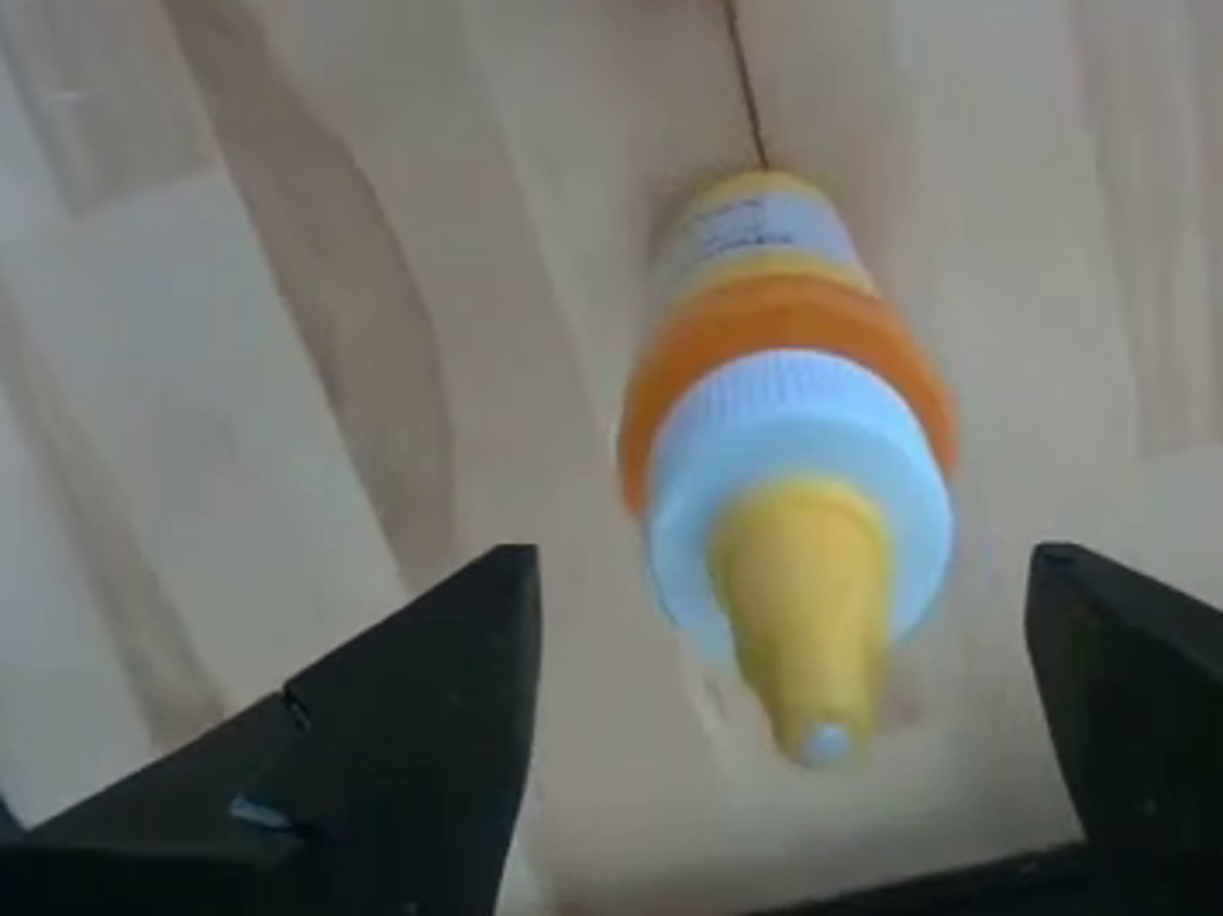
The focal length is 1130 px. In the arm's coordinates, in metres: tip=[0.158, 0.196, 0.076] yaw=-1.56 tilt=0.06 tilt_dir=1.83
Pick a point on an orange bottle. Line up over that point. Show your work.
Orange bottle: at (773, 473)
Spot straight below the gripper: (802, 341)
Error right in the image: about -0.005 m
Error up in the image: about 0.019 m (measured in the arm's xy plane; from this camera angle, the point appears below the landing spot)
Image right, in the arm's axes = (cos(yaw), sin(yaw)) = (cos(-1.56), sin(-1.56)) = (0.011, -1.000)
Image up, in the arm's axes = (-sin(yaw), cos(yaw)) = (1.000, 0.011)
Move = error right * image right + error up * image up = -0.005 * (0.011, -1.000) + 0.019 * (1.000, 0.011) = (0.019, 0.005) m
Goal = tip + move = (0.158, 0.196) + (0.019, 0.005) = (0.177, 0.201) m
Distance to move = sqrt(0.019^2 + 0.005^2) = 0.01965 m
Lined up before moving (within 0.02 m)? 0.01965 < 0.02, so yes
